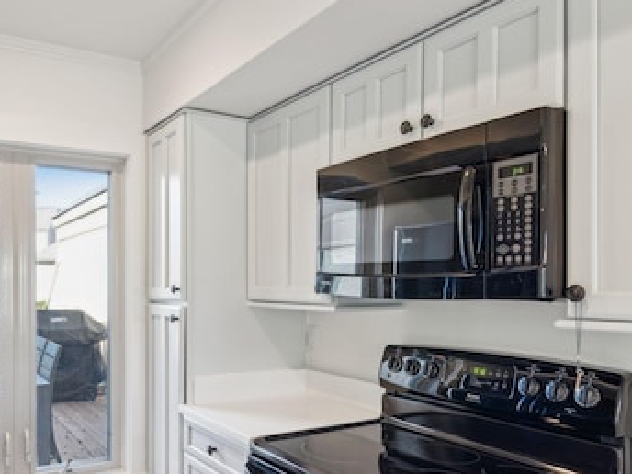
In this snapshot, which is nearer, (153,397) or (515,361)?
(515,361)

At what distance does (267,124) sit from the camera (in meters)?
2.43

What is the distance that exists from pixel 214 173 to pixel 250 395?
983 millimetres

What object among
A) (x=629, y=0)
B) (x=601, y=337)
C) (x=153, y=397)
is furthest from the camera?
(x=153, y=397)

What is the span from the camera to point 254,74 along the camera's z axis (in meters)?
2.03

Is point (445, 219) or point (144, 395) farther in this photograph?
point (144, 395)

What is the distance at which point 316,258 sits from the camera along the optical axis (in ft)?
6.82

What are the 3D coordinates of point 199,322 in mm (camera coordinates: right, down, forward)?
(-498, 362, 2293)

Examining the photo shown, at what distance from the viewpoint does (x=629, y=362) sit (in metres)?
1.59

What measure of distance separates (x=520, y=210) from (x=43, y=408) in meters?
2.14

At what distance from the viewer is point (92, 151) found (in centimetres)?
249

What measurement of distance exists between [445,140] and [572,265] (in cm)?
46

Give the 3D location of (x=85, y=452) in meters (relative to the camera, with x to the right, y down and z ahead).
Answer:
(-1.11, 1.04, 2.46)

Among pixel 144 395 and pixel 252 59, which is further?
pixel 144 395

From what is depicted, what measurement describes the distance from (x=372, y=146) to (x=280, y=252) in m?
0.60

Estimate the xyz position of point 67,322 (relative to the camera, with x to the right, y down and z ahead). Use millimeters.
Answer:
(-1182, 401, 2460)

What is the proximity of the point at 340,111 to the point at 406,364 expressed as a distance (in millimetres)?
919

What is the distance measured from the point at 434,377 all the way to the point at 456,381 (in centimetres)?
9

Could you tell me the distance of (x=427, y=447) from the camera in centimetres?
176

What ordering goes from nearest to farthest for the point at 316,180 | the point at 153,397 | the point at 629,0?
the point at 629,0 → the point at 316,180 → the point at 153,397

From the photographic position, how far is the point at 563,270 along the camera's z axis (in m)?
1.43

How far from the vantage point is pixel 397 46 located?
1866 mm

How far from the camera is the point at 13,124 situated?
226cm
